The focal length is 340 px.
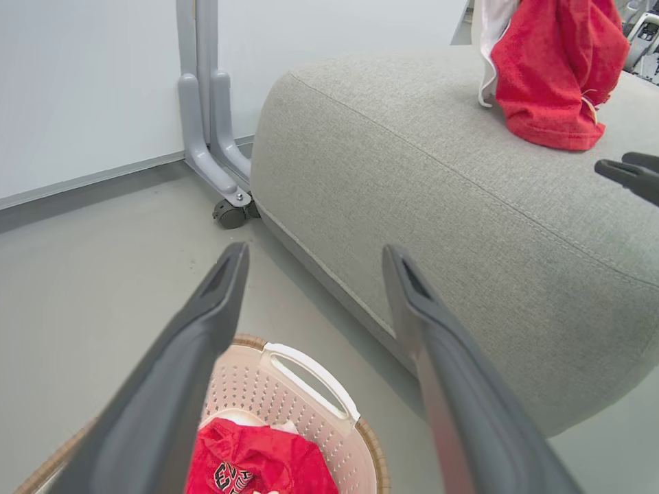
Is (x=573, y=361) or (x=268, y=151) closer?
(x=573, y=361)

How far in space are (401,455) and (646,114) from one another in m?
0.655

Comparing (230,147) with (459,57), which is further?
(230,147)

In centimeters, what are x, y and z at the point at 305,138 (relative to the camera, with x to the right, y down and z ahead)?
(-3.1, -14.2, 43.6)

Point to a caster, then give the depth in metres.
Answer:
(222, 205), 0.650 metres

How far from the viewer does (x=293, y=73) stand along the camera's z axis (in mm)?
467

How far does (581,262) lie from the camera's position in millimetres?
296

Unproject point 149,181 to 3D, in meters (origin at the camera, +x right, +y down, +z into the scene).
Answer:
(-0.402, -0.147, 0.715)

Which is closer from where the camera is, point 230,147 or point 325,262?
point 325,262

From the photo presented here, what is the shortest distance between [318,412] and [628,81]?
0.901 m

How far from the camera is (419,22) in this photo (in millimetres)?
1010

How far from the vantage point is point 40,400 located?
0.391m

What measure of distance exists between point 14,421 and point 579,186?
67.2 cm

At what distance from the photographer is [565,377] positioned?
32.0 cm

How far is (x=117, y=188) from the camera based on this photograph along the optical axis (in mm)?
677

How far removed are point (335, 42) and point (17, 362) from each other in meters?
0.890

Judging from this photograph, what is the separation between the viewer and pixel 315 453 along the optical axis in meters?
0.368

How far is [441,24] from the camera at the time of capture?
42.93 inches
